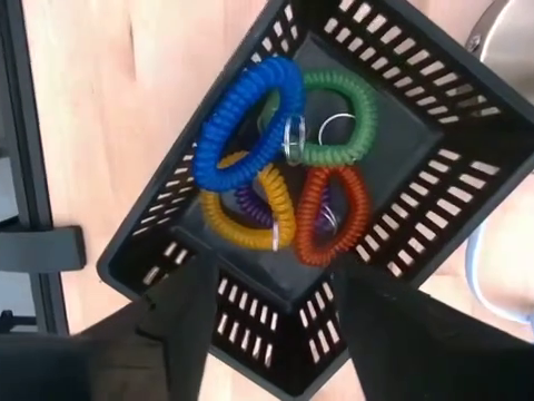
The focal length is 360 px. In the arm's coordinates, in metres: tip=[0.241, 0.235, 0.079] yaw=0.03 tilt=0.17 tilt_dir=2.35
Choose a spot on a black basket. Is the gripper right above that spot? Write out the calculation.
Black basket: at (428, 191)
Where the gripper would land: (286, 210)
Error right in the image ≈ 0.065 m
Error up in the image ≈ 0.009 m
Image right, in the arm's axes = (cos(yaw), sin(yaw)) = (cos(0.03), sin(0.03)) = (1.000, 0.030)
Image up, in the arm's axes = (-sin(yaw), cos(yaw)) = (-0.030, 1.000)
Move = error right × image right + error up × image up = 0.065 × (1.000, 0.030) + 0.009 × (-0.030, 1.000) = (0.065, 0.011) m
Goal = tip + move = (0.241, 0.235) + (0.065, 0.011) = (0.306, 0.246) m
Distance to move = √(0.065² + 0.011²) = 0.066 m
Lined up (within 0.02 m)? 0.066 ≥ 0.02, so no
